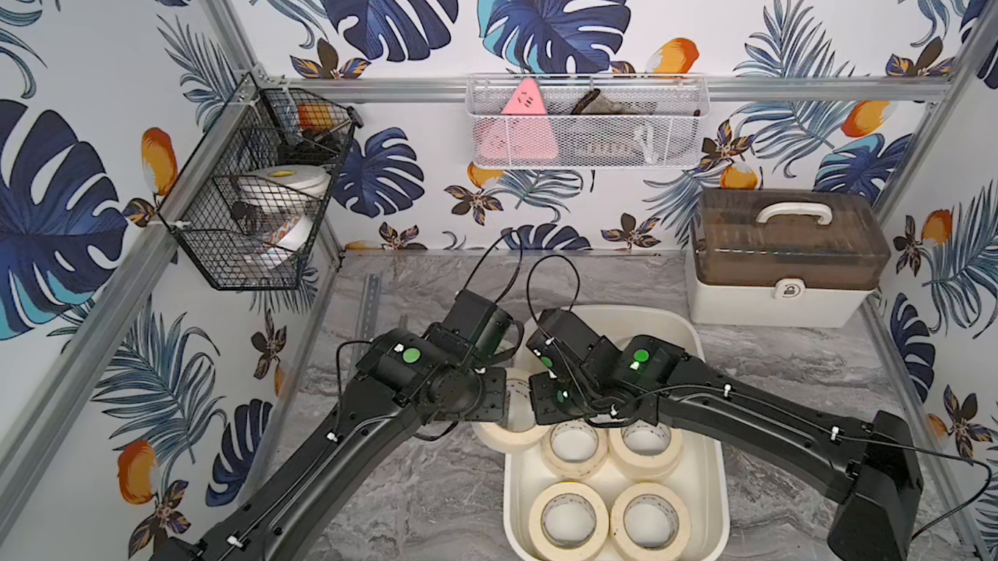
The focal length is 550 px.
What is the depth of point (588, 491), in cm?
82.3
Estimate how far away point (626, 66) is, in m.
0.935
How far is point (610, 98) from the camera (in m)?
0.942
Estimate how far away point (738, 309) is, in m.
1.061
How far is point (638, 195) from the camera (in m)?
1.143
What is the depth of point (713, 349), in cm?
109.2
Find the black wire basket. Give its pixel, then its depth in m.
(245, 211), 0.958 m
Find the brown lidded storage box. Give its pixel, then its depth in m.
(792, 259), 0.984 m
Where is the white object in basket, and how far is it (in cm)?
(273, 201), 82.2 cm
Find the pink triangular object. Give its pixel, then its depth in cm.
(524, 132), 88.6 cm
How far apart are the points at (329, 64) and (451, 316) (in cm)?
61.9
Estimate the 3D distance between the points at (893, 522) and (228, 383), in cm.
88.4
